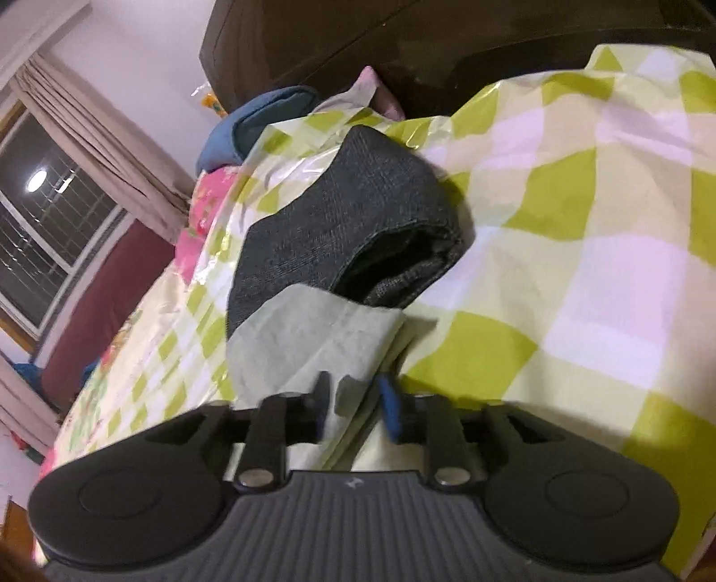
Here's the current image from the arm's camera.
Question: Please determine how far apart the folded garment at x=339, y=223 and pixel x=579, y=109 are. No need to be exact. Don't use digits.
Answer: twenty-one centimetres

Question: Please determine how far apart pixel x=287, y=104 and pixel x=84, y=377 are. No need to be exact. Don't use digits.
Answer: two hundred two centimetres

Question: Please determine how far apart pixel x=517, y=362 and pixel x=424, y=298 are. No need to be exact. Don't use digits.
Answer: eight centimetres

